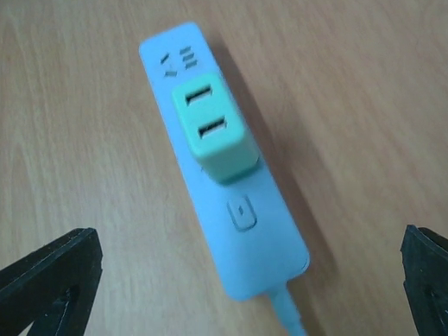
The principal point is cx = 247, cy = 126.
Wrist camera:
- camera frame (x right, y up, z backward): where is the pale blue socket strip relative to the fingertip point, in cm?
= 0.1, -2.2, -7.0
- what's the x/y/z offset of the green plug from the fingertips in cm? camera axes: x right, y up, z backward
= -1.3, 3.1, -4.7
